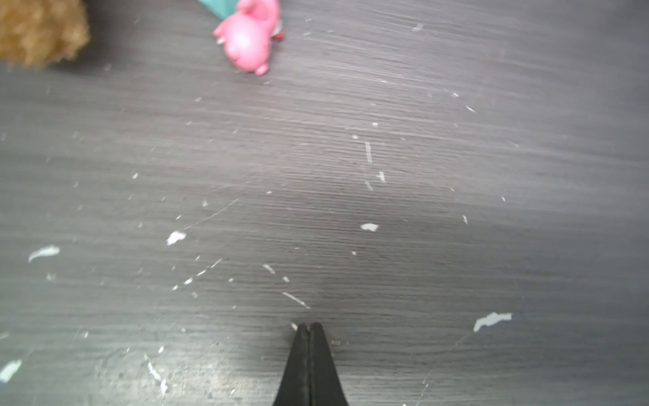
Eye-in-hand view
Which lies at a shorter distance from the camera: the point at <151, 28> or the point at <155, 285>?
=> The point at <155, 285>
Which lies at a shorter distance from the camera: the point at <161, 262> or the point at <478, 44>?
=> The point at <161, 262>
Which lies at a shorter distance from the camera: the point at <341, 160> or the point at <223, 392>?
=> The point at <223, 392>
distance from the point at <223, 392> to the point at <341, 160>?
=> 16.5 cm
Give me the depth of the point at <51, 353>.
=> 13.1 cm
